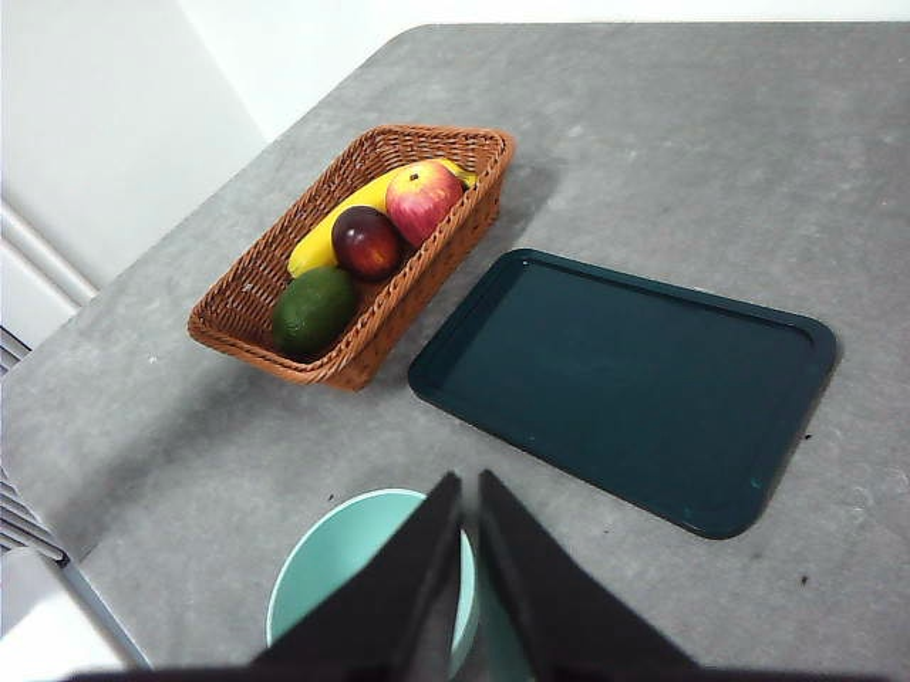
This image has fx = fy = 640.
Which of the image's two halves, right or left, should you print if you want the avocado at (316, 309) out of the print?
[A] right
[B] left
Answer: [A]
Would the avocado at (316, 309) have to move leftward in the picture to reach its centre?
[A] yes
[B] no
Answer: [B]
